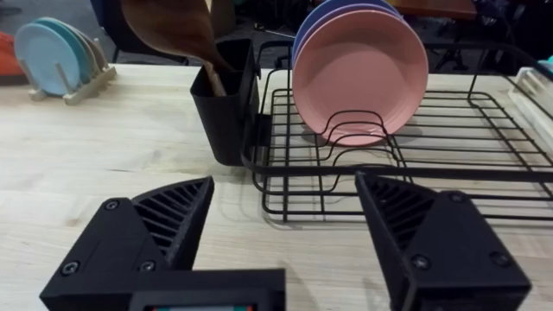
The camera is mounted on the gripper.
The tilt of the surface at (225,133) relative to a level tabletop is 85°.
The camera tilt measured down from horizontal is 41°.
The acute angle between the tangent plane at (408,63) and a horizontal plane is 85°.
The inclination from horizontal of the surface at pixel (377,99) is 69°.
